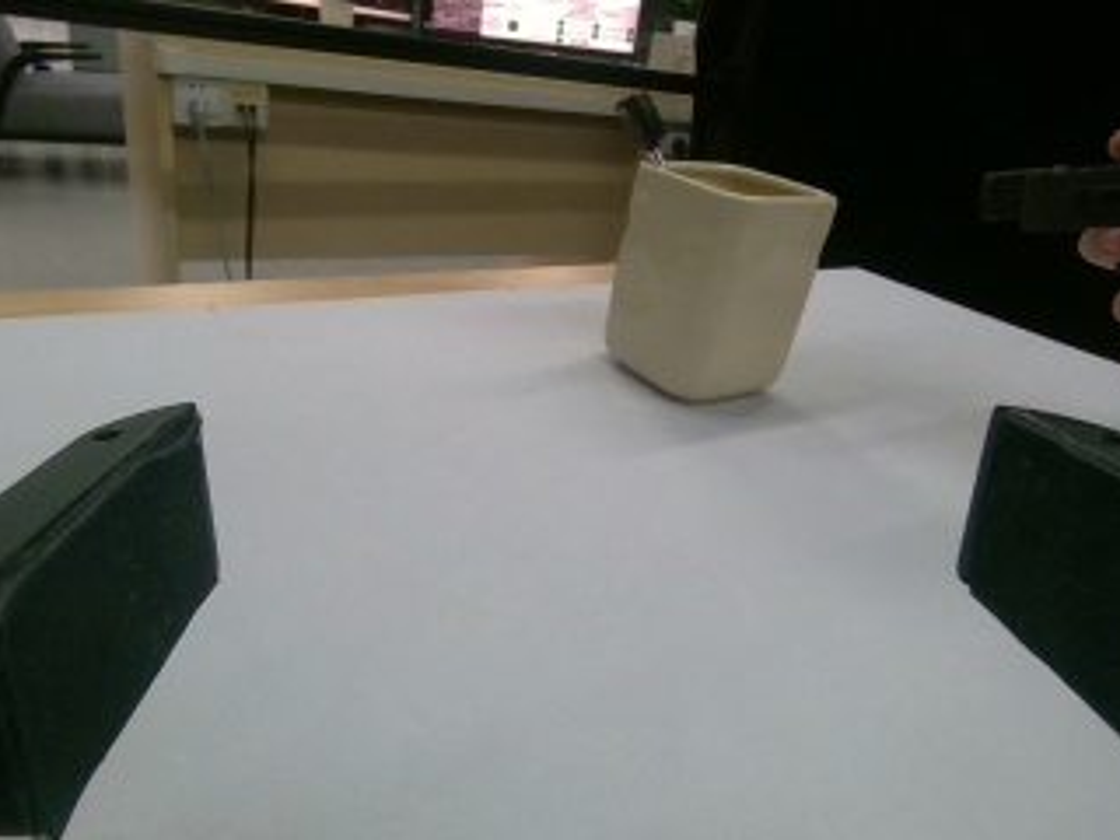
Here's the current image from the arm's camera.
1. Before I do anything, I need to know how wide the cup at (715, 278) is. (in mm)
That'd be about 94mm.
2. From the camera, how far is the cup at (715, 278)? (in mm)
The depth is 357mm.
